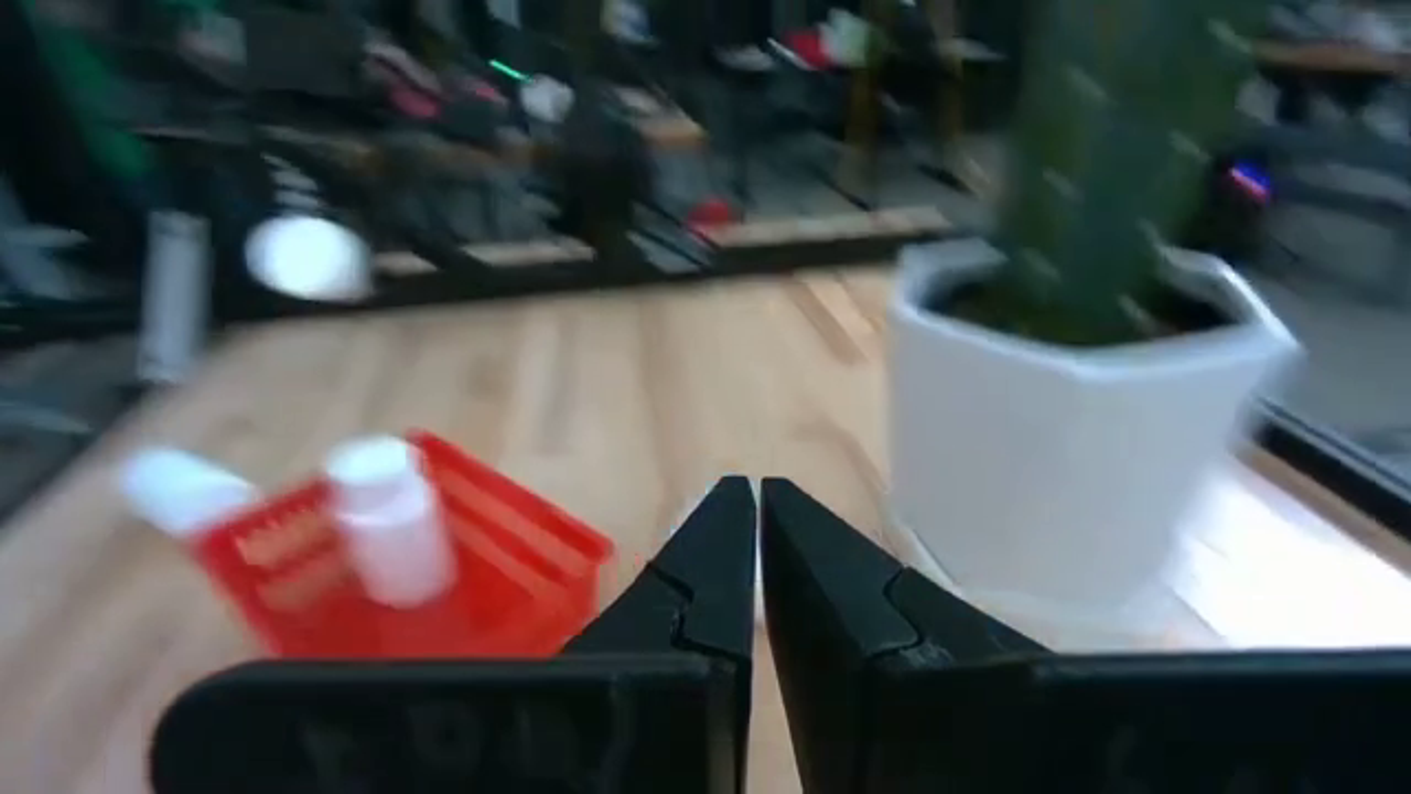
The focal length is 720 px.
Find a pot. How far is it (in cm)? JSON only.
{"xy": [1061, 442], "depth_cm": 23.9}
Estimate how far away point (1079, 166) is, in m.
0.23
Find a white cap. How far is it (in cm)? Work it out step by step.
Position in the image: (184, 492)
Edges: (167, 534), (201, 460)
Size in the image = √((201 - 167)² + (534 - 460)²) = 81 px
True size ≈ 4.2 cm
Distance from the camera = focal length × true size / size in the image = 720 × 4.2 / 81 = 37.3 cm
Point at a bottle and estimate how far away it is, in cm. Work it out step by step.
Position in the image: (384, 506)
Edges: (361, 439), (416, 605)
Size in the image = √((416 - 361)² + (605 - 439)²) = 175 px
True size ≈ 8.1 cm
Distance from the camera = focal length × true size / size in the image = 720 × 8.1 / 175 = 33.3 cm
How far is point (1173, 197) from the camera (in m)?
0.23
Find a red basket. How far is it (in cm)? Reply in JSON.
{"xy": [300, 576], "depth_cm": 32.8}
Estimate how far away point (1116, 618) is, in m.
0.28
